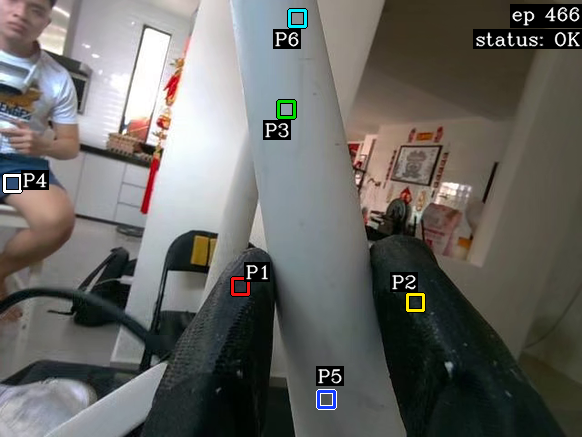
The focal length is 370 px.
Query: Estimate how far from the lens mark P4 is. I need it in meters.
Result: 1.123
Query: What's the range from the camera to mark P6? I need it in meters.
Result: 0.097
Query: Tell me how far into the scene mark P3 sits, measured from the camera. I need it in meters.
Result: 0.092
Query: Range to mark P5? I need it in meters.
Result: 0.087
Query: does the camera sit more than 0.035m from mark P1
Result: Yes.
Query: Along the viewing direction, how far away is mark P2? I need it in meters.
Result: 0.066
